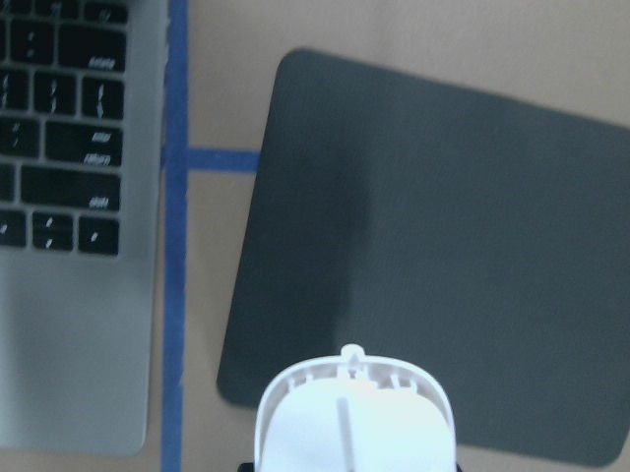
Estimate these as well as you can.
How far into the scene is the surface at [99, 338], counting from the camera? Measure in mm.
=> 210 millimeters
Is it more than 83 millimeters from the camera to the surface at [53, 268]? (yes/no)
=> Yes
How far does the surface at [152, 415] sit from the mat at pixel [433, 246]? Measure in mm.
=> 156 millimeters
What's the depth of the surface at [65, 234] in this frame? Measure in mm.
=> 199 millimeters
